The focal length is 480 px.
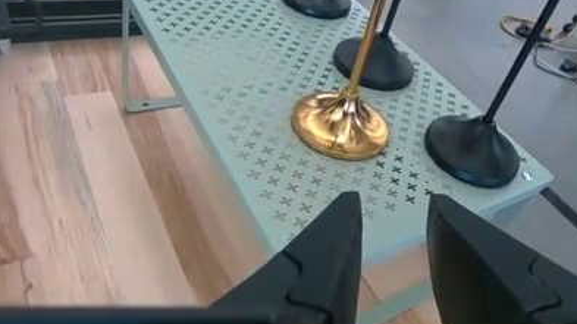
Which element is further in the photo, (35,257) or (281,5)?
(281,5)

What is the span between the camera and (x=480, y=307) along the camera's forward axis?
71 millimetres

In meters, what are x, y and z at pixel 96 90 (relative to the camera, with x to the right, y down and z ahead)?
(-0.195, -0.075, 0.514)

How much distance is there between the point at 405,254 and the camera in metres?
0.426

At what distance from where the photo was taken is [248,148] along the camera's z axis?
0.943 feet

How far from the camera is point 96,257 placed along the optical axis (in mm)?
377

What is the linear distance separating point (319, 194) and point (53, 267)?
0.701 ft

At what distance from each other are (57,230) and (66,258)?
0.028 m

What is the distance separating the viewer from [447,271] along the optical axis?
8.6cm

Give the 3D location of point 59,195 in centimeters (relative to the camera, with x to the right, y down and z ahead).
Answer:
(-18.2, 2.6, 41.1)

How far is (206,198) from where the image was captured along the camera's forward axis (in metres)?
0.435

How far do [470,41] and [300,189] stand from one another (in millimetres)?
2725

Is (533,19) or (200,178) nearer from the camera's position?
(200,178)

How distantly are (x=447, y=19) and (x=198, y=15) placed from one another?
277.5 centimetres

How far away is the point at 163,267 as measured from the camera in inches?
14.94

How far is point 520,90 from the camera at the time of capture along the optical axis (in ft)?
7.932

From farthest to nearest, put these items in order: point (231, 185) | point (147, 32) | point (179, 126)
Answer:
1. point (179, 126)
2. point (147, 32)
3. point (231, 185)
